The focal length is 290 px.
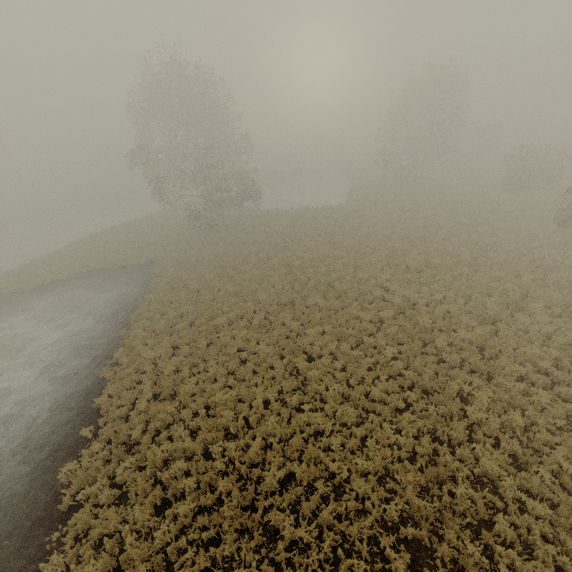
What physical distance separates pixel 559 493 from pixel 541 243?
58.3 feet

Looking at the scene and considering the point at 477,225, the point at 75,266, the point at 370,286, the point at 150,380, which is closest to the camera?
the point at 150,380

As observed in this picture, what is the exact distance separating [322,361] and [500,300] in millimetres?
10581

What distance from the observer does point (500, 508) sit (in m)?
7.84

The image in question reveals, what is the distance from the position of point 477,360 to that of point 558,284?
8.60m

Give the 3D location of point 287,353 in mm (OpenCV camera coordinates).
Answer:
(66, 3305, 14008)

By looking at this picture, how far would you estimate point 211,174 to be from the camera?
30.5 m

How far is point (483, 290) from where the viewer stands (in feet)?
53.4

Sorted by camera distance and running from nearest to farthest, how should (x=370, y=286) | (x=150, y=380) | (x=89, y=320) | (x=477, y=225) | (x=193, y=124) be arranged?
(x=150, y=380)
(x=370, y=286)
(x=89, y=320)
(x=477, y=225)
(x=193, y=124)

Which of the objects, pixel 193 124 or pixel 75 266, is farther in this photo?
pixel 75 266

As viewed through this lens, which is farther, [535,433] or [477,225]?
[477,225]

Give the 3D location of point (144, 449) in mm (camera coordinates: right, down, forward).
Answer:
(-5189, 5975, 10477)

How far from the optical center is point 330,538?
297 inches

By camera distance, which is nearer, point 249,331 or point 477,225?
point 249,331

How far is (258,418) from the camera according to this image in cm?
1126

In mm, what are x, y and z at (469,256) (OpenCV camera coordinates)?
(12653, -2001, 19703)

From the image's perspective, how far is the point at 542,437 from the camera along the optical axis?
9.00 meters

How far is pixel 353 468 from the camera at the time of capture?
358 inches

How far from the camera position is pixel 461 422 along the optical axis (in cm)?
979

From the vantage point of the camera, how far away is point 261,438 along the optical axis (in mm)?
10031
